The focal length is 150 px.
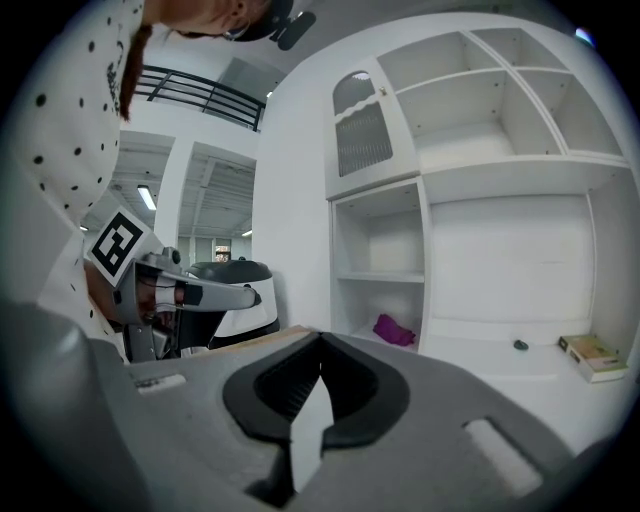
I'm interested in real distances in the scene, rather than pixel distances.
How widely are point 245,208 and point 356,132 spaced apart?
345.8cm

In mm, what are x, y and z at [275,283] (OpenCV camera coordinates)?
(-376, 221, 1205)

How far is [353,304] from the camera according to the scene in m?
0.54

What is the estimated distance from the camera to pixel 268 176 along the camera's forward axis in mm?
1332

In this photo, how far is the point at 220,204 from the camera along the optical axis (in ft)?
9.39

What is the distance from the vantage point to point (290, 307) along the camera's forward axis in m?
1.06

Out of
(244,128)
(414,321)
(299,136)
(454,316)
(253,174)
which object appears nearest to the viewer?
(454,316)

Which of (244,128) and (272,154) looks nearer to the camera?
(272,154)

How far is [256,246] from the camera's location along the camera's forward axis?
148.4cm

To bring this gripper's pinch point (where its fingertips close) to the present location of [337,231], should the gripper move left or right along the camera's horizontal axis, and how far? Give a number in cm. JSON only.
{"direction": "right", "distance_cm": 5.9}

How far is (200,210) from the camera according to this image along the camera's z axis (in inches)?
116.94

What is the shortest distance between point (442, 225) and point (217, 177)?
288.6 centimetres

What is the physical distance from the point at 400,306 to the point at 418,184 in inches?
17.80

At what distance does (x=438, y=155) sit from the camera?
0.42 metres

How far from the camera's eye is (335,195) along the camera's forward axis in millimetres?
458

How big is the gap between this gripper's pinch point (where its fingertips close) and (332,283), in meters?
0.38

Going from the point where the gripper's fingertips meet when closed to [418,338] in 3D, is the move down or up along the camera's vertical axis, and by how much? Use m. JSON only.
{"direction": "down", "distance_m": 0.227}

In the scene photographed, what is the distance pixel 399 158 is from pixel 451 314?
21.07 inches

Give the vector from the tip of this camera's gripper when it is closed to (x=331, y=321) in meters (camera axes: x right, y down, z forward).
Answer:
(0.041, 0.164, 0.377)

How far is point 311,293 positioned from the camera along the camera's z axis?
0.90 metres

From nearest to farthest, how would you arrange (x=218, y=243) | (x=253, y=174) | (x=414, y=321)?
(x=414, y=321)
(x=253, y=174)
(x=218, y=243)

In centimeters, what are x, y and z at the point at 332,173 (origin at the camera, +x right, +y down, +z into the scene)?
(3.8, -27.8, 46.6)

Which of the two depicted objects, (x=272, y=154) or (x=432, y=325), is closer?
(x=432, y=325)

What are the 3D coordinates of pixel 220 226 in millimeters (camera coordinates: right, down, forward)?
(-3125, -940, 4147)

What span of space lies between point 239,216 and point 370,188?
4117mm

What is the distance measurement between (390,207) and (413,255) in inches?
7.97

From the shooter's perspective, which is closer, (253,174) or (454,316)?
(454,316)
